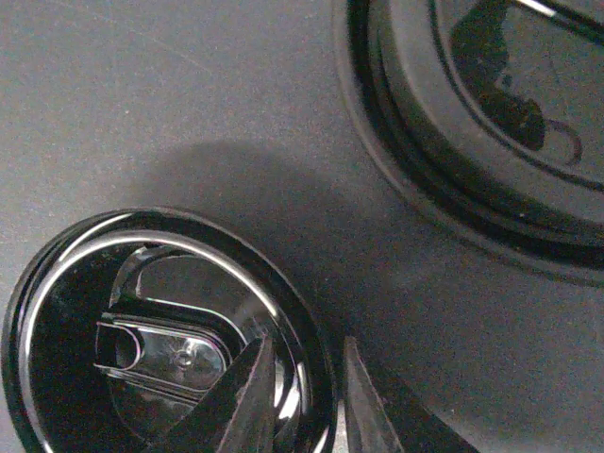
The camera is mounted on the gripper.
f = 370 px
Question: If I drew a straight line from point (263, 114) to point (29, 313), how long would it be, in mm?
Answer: 80 mm

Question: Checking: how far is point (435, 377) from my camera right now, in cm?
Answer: 9.3 cm

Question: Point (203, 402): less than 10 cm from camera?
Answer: yep

